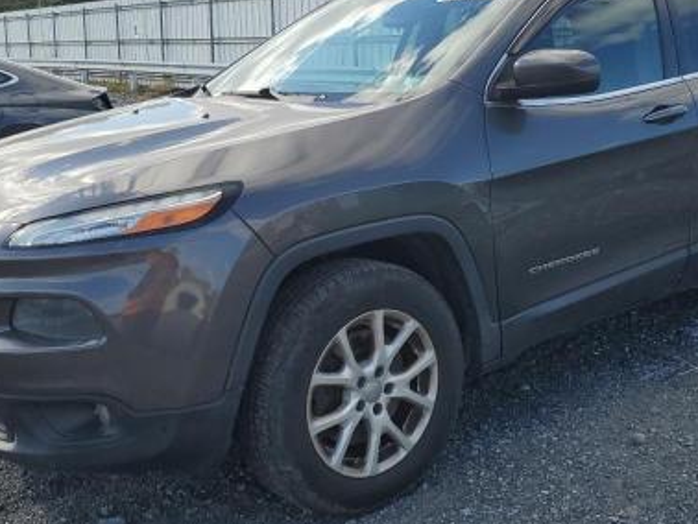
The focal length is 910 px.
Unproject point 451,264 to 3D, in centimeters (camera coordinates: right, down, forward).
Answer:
(35, 1, 306)

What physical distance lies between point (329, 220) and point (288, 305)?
0.28 meters

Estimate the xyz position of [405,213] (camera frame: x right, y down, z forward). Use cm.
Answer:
(18, -16, 288)

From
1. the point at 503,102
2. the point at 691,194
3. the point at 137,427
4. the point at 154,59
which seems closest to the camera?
the point at 137,427

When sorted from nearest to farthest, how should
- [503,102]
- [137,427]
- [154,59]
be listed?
[137,427] → [503,102] → [154,59]

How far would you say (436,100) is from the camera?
121 inches

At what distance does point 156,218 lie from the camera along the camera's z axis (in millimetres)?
2539

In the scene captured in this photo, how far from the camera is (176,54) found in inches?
900

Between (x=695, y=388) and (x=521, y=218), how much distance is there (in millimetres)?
1277

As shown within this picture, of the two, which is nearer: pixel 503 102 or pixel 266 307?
pixel 266 307

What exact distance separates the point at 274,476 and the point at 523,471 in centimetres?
95

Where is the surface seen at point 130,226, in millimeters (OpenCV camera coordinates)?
(-596, -99, 2532)

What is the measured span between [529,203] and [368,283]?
29.0 inches

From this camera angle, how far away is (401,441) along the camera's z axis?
299cm

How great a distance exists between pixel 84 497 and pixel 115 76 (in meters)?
20.5

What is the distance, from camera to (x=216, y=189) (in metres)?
2.62

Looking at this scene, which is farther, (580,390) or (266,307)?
(580,390)

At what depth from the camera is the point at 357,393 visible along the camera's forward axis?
2.87m

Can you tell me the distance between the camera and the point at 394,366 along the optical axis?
2975 millimetres

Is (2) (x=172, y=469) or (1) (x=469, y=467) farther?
(1) (x=469, y=467)

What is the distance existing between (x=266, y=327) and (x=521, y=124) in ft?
3.89

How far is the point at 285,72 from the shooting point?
12.6 feet

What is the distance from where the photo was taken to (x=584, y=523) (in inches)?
113
